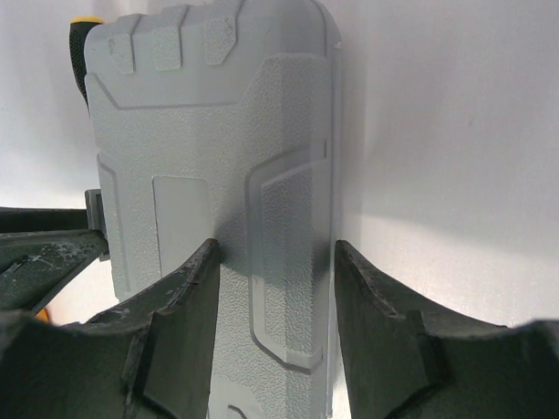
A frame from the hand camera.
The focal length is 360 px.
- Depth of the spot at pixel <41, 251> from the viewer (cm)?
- around 17.4 centimetres
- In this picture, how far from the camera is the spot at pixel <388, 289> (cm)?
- around 9.3 centimetres
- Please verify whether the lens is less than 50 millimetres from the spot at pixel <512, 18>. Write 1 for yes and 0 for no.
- 0
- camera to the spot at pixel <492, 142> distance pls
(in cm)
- around 13.5 centimetres
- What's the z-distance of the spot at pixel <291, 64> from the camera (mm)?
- around 118 millimetres
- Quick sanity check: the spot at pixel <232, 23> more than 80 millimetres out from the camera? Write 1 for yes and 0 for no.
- 1
